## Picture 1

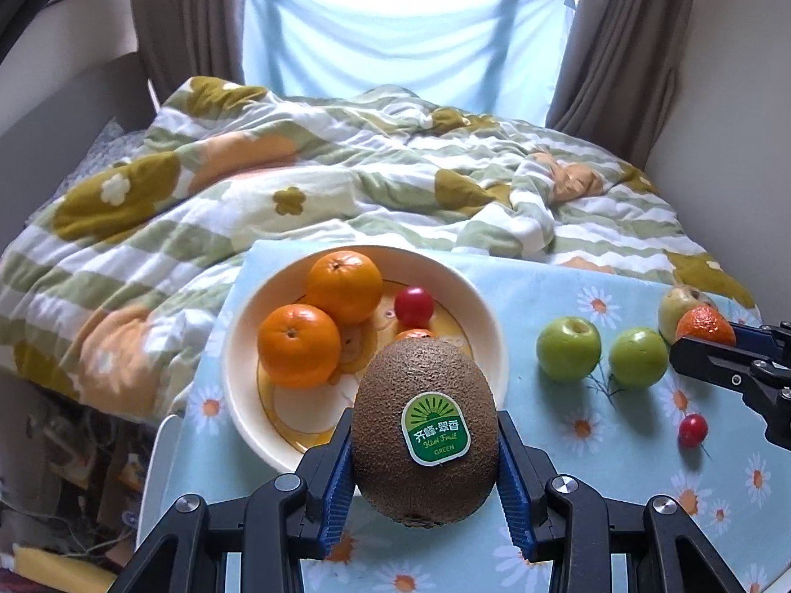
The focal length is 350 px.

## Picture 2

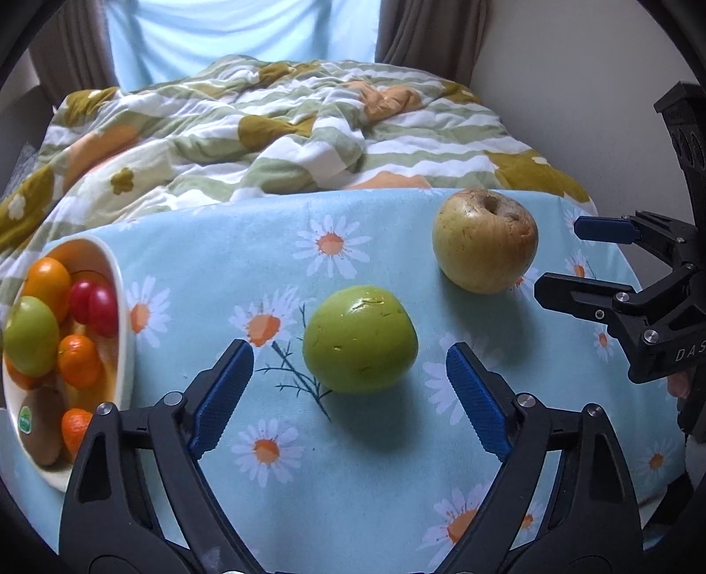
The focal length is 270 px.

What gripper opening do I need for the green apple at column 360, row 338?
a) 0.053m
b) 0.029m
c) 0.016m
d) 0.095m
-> a)
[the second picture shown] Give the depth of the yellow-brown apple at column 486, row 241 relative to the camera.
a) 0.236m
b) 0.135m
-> b)
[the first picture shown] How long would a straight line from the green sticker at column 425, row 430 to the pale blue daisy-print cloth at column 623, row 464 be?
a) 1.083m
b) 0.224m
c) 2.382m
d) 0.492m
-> b)
